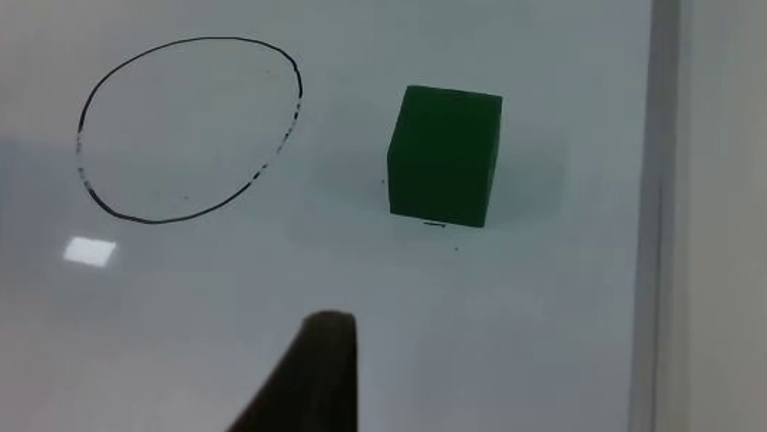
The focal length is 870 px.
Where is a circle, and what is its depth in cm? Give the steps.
Location: (188, 131)
Edge pixels: (76, 148), (298, 111)
Apparent span = √((298 - 76)² + (148 - 111)²) = 225 px
Physical span ≈ 12.6 cm
Distance = focal length · physical span / apparent span = 870 · 12.6 / 225 = 48.7 cm
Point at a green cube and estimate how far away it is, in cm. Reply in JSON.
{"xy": [445, 157], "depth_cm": 40.8}
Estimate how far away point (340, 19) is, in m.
0.55
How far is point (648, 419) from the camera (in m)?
0.37
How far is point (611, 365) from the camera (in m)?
0.39
